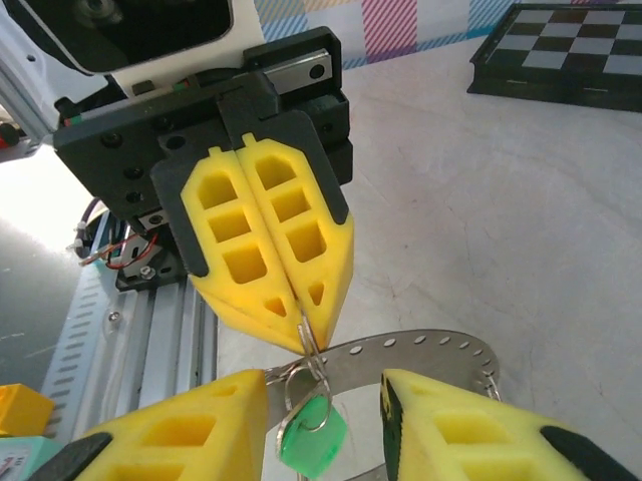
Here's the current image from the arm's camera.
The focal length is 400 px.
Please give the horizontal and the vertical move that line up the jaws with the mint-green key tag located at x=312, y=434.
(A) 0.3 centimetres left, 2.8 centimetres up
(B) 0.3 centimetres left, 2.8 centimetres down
(B)
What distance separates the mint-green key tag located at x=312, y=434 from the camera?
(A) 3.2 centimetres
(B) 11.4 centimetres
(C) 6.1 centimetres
(B)
